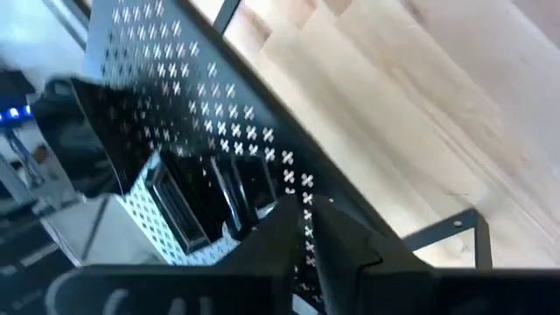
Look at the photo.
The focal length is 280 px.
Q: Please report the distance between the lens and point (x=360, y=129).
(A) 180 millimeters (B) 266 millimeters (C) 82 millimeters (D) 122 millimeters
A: (B) 266 millimeters
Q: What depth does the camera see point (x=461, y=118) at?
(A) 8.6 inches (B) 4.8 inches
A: (A) 8.6 inches
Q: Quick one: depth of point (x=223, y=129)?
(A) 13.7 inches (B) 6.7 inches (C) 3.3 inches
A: (B) 6.7 inches
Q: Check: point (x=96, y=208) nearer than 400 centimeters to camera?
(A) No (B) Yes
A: (B) Yes
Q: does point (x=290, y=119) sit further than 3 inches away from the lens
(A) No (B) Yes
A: (B) Yes
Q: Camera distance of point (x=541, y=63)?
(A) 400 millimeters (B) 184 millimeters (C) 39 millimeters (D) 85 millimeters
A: (B) 184 millimeters
